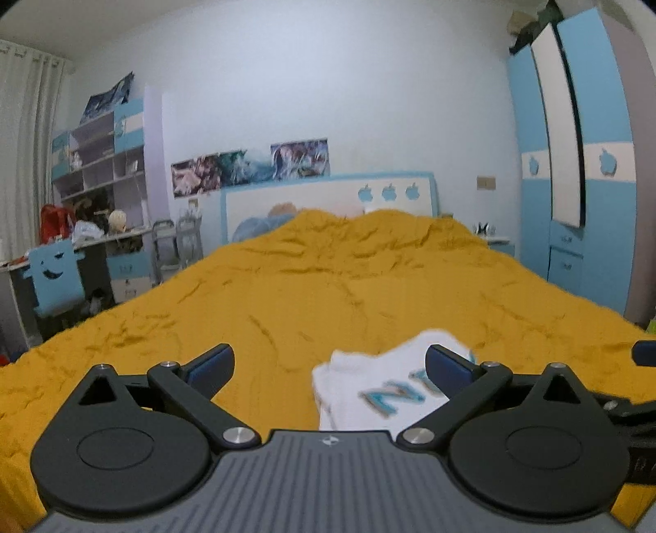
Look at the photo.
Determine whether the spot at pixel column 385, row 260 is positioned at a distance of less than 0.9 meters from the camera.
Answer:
no
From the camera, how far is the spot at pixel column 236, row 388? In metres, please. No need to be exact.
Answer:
0.5 meters
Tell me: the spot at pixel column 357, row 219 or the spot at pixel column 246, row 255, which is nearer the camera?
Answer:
the spot at pixel column 246, row 255
